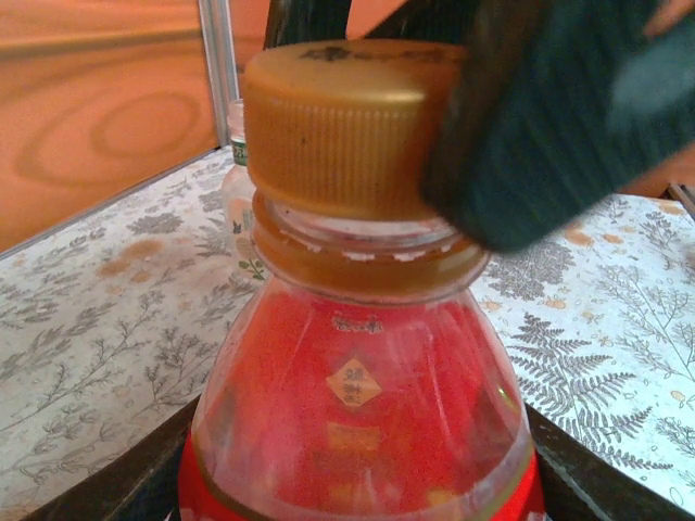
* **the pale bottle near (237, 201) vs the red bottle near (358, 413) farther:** pale bottle
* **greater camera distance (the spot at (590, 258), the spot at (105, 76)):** spot at (105, 76)
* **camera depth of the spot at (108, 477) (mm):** 54
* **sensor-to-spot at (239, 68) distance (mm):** 747
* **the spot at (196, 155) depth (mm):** 716
